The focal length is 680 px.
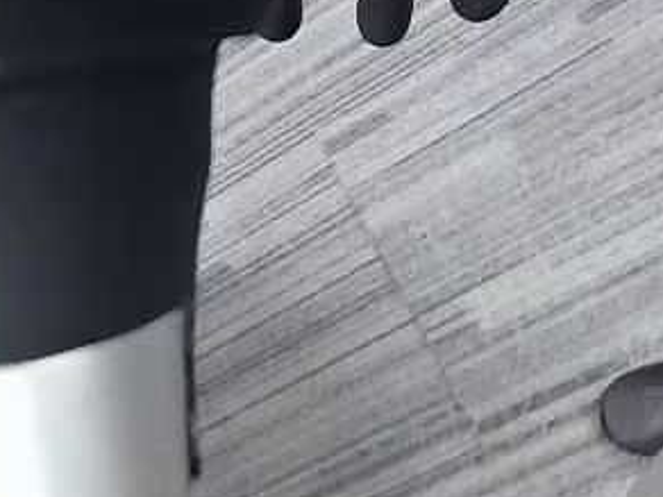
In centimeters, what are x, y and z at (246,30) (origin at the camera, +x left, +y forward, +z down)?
(0.8, 6.5, -2.1)

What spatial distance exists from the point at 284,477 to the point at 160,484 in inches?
23.38

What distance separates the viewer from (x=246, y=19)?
0.205 ft

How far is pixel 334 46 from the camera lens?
0.649 meters

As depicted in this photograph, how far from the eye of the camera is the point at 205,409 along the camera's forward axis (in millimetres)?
656

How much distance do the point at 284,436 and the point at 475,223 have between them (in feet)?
0.842

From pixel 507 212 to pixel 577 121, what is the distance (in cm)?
9.6

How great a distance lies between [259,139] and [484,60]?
0.223 metres

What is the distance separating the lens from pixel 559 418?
0.573 m

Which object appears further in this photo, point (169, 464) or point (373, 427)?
point (373, 427)

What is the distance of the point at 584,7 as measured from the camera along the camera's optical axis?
1.932 feet

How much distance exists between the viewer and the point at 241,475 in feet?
2.098

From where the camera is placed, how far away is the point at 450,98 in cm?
61.4

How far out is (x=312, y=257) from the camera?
638mm

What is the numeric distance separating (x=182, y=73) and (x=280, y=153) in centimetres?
60.6

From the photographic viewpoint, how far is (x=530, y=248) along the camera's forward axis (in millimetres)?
587

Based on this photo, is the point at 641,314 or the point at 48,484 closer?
the point at 48,484

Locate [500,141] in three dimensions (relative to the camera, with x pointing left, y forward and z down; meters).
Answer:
(-0.146, 0.599, -0.093)

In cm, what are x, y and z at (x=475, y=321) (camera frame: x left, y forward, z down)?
(-12.1, 59.5, 6.1)

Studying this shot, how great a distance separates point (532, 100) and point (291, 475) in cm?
39.3

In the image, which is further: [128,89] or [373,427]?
[373,427]
